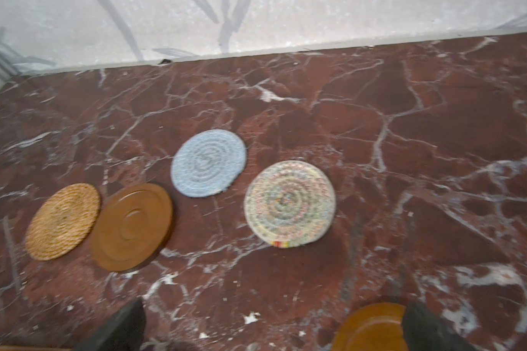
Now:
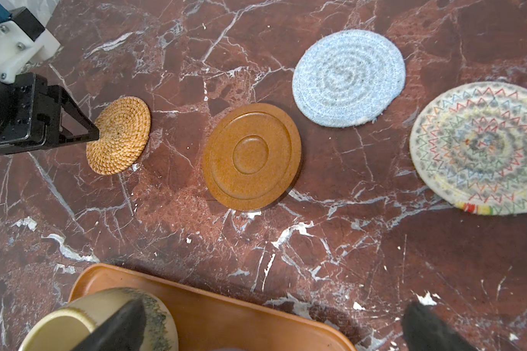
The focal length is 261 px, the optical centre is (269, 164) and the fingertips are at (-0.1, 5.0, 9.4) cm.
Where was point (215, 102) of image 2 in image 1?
[112, 184]
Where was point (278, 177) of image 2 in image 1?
[152, 240]
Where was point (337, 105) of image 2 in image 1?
[200, 181]
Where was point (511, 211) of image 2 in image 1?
[300, 243]
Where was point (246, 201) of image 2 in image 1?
[124, 263]
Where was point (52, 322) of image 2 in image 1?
out of view
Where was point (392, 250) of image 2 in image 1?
[231, 284]
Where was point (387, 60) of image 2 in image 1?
[234, 149]
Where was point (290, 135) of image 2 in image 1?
[164, 205]
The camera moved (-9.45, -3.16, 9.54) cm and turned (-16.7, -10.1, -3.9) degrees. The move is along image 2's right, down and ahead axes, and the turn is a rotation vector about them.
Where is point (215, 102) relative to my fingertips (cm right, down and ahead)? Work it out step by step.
Same point in image 1: (112, 184)
Lens distortion: small
Corrected for the turn = (112, 184) rotated by (16.7, 10.1, 3.9) degrees = (168, 100)
Parallax in x = 168 - 215 = -47 px
Pixels from centre = 168 - 269 = -101 px
Depth = (focal length × move right - pixels from centre × move ahead) / parallax = (261 × (-9.45) - (-101) × 9.54) / (-47) = (-2466.45 - (-963.54)) / (-47) = -1502.91 / (-47) = 32.0 cm
Right of the camera ≈ -6.7 cm
Down from the camera ≈ -7.2 cm
Offset = (right, down, depth) - fingertips = (-6.7, -7.2, 32.0) - (-0.1, 5.0, 9.4) = (-6.6, -12.2, 22.6) cm
Would the fingertips close on that exact spot? no
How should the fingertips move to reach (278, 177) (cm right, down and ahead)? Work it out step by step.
Same point in image 1: (152, 240)
Lens distortion: small
Corrected for the turn = (152, 240) rotated by (16.7, 10.1, 3.9) degrees = (205, 154)
Parallax in x = 205 - 278 = -73 px
Pixels from centre = 205 - 269 = -64 px
Depth = (focal length × move right - pixels from centre × move ahead) / parallax = (261 × (-9.45) - (-64) × 9.54) / (-73) = (-2466.45 - (-610.56)) / (-73) = -1855.89 / (-73) = 25.4 cm
Right of the camera = (x - centre x) × depth / focal length = (278 - 269) × 25.4 / 261 = 0.9 cm
Down from the camera = (y - centre y) × depth / focal length = (177 - 164) × 25.4 / 261 = 1.3 cm
Offset = (right, down, depth) - fingertips = (0.9, 1.3, 25.4) - (-0.1, 5.0, 9.4) = (1.0, -3.7, 16.0) cm
Would the fingertips close on that exact spot? no
